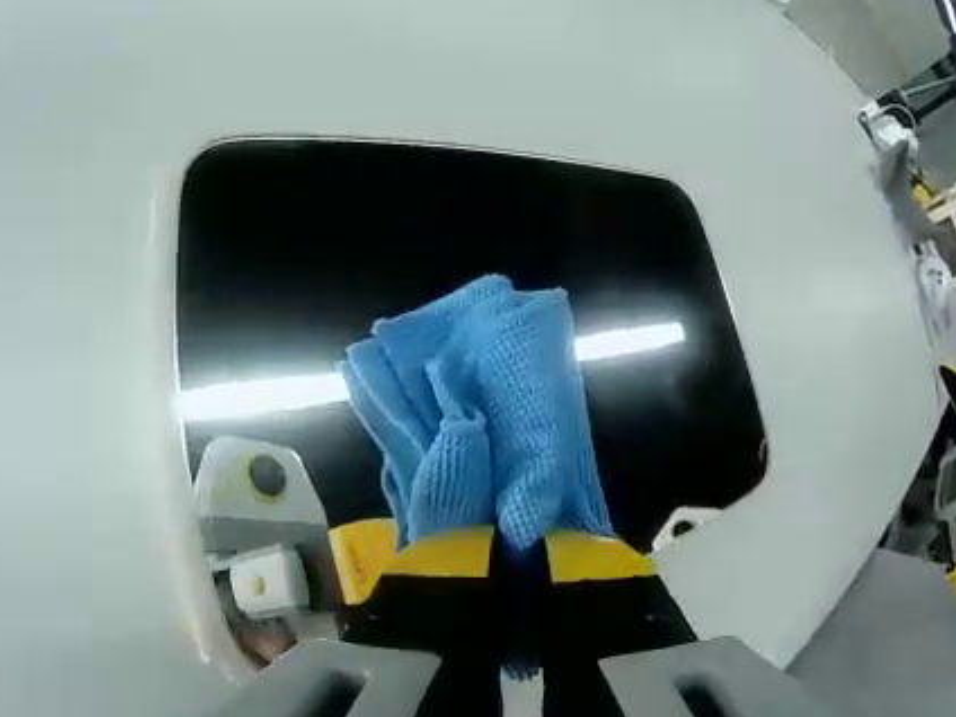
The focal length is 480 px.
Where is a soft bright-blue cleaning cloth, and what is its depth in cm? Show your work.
Position in the image: (467, 386)
Edge pixels: (372, 439), (583, 399)
Size in pixels = √((583 − 372)² + (439 − 399)²) = 215 px
Physical size ≈ 5.6 cm
Distance = focal length × physical size ÷ size in pixels = 480 × 5.6 ÷ 215 = 12.5 cm
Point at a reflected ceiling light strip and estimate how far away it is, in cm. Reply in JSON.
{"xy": [235, 400], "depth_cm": 11.3}
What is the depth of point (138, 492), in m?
0.09
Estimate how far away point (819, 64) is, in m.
0.72
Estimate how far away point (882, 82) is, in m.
0.92
